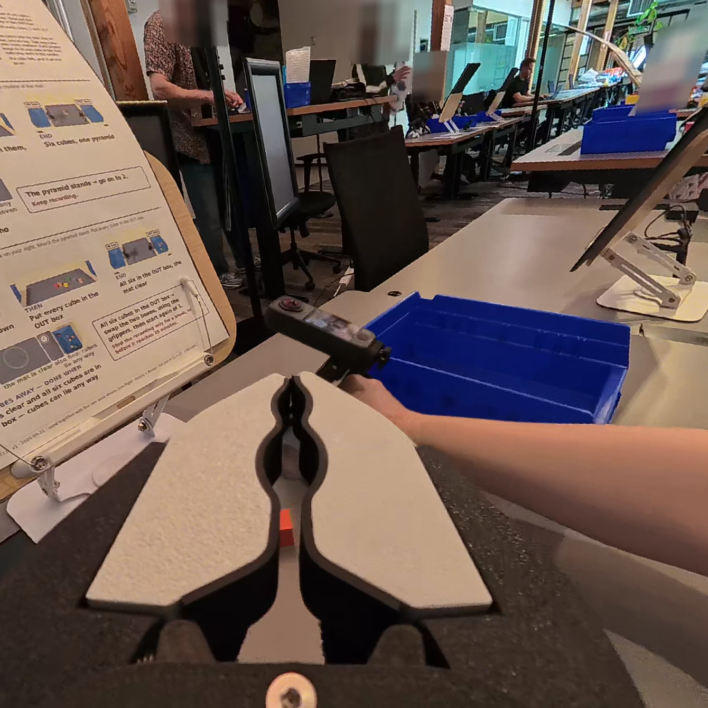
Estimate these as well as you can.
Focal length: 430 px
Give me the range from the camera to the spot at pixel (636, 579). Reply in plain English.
From where the picture was taken, the spot at pixel (636, 579) is about 0.375 m away.
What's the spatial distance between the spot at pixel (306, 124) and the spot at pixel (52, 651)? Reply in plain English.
A straight line from the spot at pixel (306, 124) to the spot at pixel (52, 651) would be 2.688 m long.
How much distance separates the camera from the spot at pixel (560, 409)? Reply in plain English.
The z-distance from the camera to the spot at pixel (560, 409) is 0.426 m.
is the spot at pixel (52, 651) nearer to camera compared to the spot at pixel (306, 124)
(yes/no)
yes
